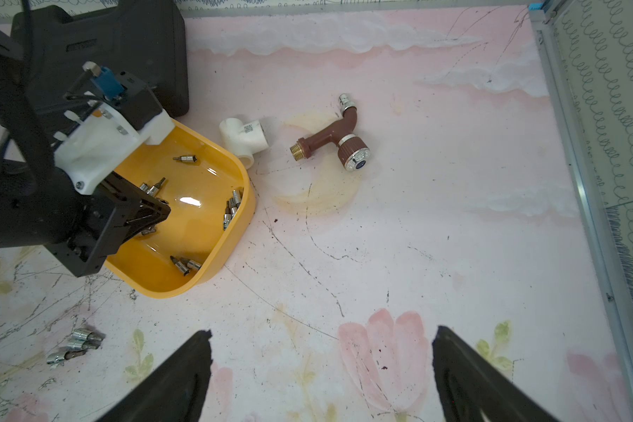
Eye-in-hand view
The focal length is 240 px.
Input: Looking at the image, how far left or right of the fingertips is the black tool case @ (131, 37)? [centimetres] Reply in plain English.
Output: The TCP must translate sideways to align with the black tool case, by 26.4cm left.
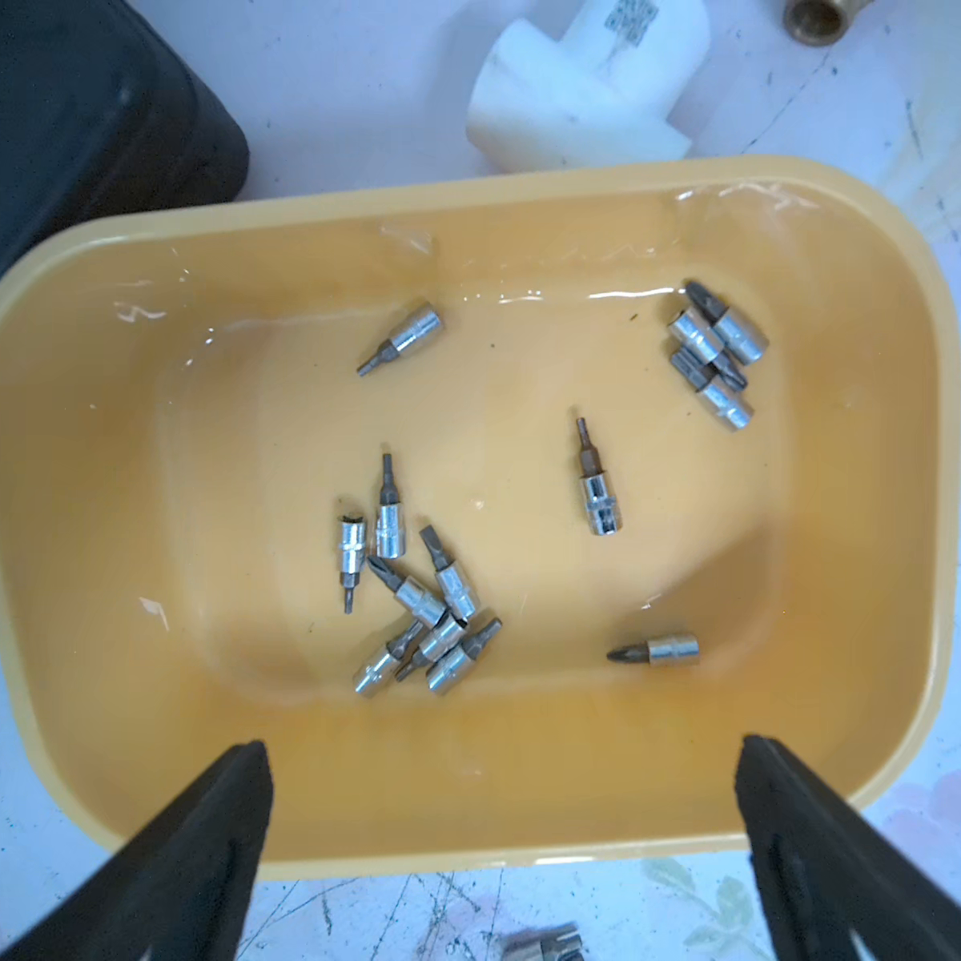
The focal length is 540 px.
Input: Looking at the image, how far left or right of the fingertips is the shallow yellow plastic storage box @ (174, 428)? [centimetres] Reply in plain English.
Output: The TCP must translate sideways to align with the shallow yellow plastic storage box, by 11.6cm left.
